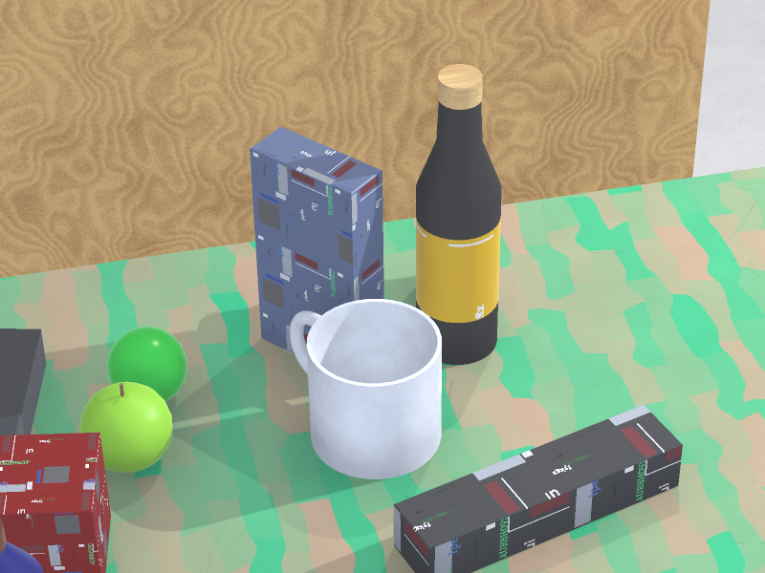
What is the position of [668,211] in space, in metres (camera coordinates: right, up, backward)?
(0.228, 0.060, -1.677)

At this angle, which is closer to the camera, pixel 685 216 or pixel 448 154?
pixel 448 154

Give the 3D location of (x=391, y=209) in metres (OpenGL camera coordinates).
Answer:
(0.009, 0.074, -2.018)

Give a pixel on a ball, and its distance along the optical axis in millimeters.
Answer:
[148,361], 1466 millimeters

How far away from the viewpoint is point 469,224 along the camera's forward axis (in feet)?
4.773

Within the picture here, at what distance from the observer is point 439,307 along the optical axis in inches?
59.21

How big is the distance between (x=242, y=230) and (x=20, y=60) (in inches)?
11.23

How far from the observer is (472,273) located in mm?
1483

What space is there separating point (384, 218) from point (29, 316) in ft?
1.712

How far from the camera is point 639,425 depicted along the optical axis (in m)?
1.423

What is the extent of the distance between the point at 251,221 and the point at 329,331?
1.793 ft

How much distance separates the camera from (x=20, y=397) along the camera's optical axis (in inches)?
57.43

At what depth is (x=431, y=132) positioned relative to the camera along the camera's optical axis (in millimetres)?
1972

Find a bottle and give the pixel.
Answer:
(459, 224)

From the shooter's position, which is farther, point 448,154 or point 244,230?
point 244,230

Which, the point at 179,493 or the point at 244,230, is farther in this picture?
the point at 244,230

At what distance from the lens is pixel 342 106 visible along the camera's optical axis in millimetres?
1931

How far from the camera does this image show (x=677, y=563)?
4.520ft

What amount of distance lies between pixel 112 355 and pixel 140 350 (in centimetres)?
2.4
